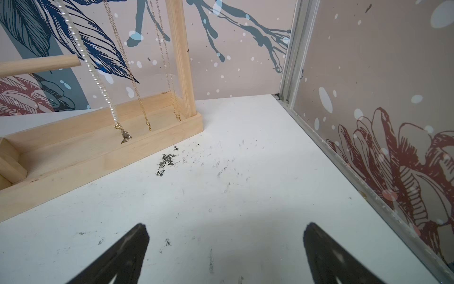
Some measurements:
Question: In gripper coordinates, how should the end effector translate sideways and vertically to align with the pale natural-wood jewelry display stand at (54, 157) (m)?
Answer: left by 0.309 m, down by 0.064 m

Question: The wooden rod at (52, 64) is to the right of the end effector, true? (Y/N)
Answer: N

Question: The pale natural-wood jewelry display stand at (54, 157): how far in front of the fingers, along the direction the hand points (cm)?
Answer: approximately 17.6 cm

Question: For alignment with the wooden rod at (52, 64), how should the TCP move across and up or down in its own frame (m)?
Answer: left by 0.232 m, up by 0.078 m

